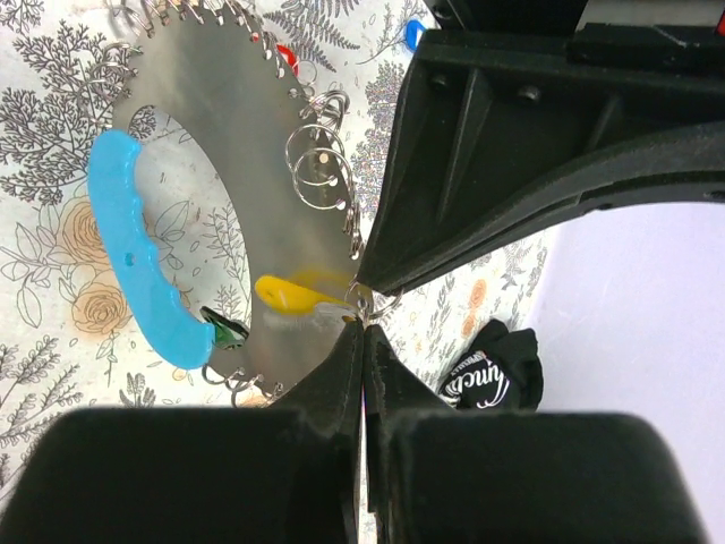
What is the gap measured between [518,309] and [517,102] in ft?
1.773

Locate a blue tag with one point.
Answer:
[416, 32]

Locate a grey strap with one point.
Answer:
(228,159)

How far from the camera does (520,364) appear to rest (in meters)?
0.565

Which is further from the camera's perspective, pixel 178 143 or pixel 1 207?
pixel 178 143

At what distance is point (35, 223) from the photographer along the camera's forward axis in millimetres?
198

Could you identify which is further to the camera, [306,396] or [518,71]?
[518,71]

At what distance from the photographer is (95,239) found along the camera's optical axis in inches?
8.56

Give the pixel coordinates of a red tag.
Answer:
(286, 57)

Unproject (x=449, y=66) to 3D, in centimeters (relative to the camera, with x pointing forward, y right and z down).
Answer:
(13.4, 2.5, -6.4)

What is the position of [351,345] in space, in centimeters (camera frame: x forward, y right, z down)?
(11.8, -0.4, 1.8)

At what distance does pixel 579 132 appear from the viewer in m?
0.123

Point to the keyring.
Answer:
[378, 300]

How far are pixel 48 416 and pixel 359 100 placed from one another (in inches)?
10.62

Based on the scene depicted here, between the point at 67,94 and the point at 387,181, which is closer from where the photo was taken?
the point at 387,181

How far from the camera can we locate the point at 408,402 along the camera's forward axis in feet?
0.266

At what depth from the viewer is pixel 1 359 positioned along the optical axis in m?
0.203

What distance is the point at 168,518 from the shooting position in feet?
0.097

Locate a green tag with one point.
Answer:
(223,332)

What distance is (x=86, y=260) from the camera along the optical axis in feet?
0.712

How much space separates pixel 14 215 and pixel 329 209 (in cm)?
14.5

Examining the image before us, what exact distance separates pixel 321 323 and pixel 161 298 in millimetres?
91
